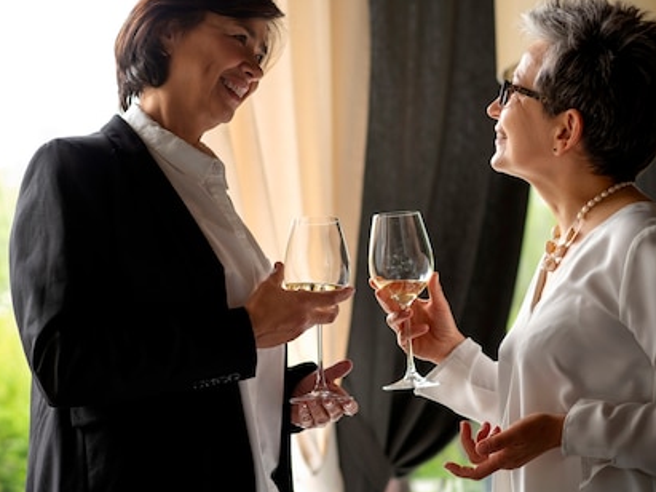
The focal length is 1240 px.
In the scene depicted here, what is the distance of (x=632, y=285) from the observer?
185cm

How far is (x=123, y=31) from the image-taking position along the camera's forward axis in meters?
2.13

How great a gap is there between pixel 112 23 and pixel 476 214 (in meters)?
1.87

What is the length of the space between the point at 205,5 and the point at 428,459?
313 cm

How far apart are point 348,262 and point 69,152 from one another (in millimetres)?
468

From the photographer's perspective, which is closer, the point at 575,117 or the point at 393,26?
the point at 575,117

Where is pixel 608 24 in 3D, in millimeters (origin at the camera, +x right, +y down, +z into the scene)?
(453, -357, 1995)

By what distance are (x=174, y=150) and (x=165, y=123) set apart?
0.08m

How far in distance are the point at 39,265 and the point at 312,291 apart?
412mm

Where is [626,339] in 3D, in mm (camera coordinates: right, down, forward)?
(458, 143, 1894)

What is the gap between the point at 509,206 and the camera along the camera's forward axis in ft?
16.9

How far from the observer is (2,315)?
10.6 metres

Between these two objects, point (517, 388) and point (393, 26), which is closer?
point (517, 388)

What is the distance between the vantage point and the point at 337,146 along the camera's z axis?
15.1 feet

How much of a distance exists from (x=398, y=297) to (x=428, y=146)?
2854mm

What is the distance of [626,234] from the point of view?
1.91 m

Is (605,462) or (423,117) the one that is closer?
(605,462)

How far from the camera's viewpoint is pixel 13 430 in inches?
448

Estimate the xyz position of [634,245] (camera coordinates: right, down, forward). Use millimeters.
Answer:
(465, -1, 1872)

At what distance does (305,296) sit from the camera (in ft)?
6.21

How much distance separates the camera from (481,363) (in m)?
2.35
